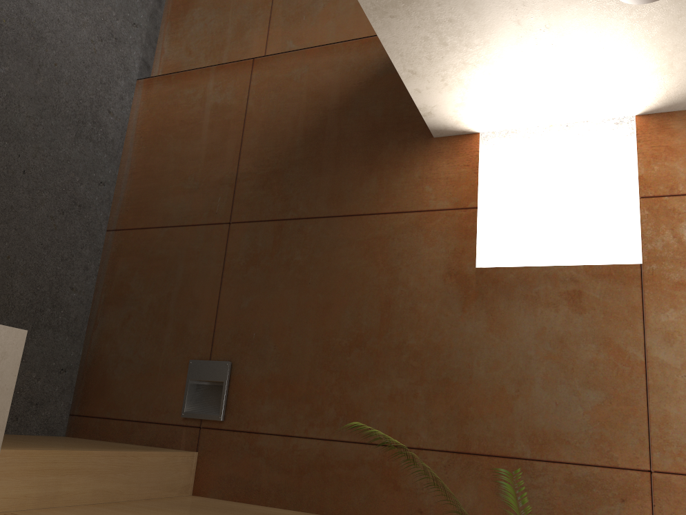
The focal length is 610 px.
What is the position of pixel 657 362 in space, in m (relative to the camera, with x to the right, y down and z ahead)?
(1.08, 0.36, 2.11)

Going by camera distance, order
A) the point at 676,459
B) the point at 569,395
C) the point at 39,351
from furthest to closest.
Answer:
the point at 39,351, the point at 569,395, the point at 676,459

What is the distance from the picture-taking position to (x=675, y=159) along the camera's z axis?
7.48 feet

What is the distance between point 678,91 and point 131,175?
8.66 ft

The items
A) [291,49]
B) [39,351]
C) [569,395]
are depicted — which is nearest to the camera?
[569,395]

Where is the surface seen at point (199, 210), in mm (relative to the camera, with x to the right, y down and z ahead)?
(-726, -236, 3098)

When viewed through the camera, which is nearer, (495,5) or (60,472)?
(495,5)

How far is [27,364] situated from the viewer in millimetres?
2835

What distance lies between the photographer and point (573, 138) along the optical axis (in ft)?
8.53

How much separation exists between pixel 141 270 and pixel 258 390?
3.14 feet

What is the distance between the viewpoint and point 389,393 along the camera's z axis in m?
2.45

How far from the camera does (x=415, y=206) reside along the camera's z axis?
264 centimetres

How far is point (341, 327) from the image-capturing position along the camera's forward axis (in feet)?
8.56

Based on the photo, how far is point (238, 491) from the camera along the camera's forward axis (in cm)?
257

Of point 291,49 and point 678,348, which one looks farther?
point 291,49

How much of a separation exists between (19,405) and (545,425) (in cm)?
229

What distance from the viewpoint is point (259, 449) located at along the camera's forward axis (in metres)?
2.59

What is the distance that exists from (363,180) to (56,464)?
165cm

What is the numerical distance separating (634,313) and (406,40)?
1248 millimetres

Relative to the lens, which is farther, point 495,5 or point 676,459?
point 676,459

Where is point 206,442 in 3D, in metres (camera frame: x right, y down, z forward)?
(-0.60, 0.82, 2.70)

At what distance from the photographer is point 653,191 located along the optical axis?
7.47 feet

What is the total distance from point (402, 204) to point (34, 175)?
5.73 feet
